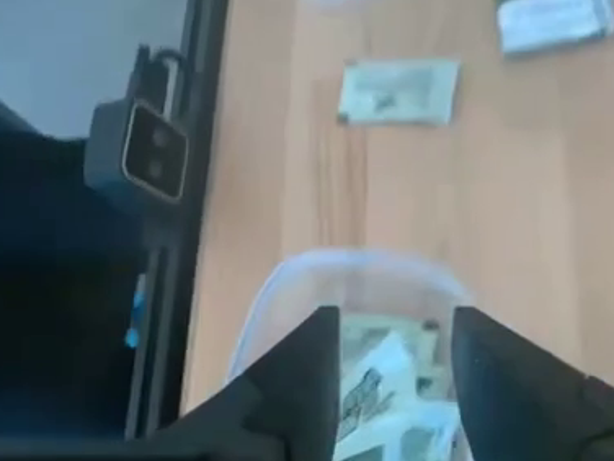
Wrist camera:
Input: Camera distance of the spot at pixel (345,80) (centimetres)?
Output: around 29.1 cm
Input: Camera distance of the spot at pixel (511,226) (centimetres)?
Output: around 23.5 cm
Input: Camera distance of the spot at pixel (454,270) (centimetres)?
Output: around 23.9 cm
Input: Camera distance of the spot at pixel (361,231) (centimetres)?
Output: around 26.2 cm
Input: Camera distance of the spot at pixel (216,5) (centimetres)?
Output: around 34.3 cm
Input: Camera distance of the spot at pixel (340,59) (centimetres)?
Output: around 29.8 cm
